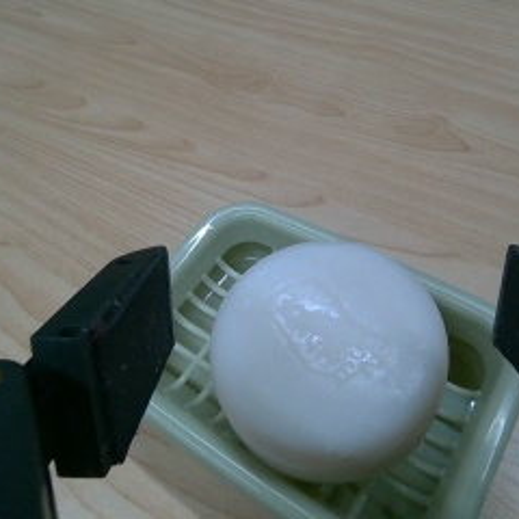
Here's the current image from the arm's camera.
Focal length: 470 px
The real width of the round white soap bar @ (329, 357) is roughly 6 centimetres.
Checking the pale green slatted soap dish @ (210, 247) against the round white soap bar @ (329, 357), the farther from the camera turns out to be the pale green slatted soap dish.
